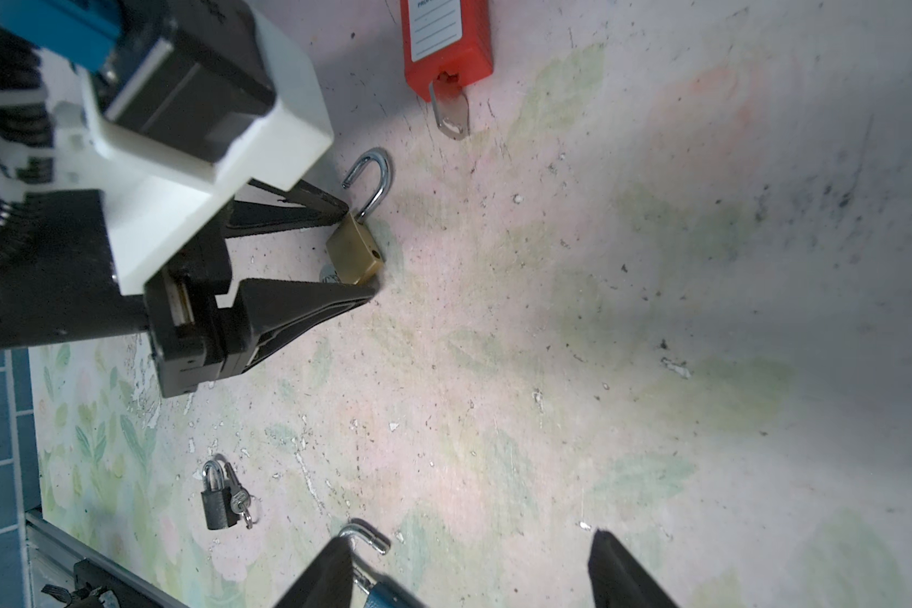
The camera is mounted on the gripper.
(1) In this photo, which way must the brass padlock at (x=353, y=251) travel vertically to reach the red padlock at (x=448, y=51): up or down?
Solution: Up.
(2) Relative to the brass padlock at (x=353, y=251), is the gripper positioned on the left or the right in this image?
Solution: Right.
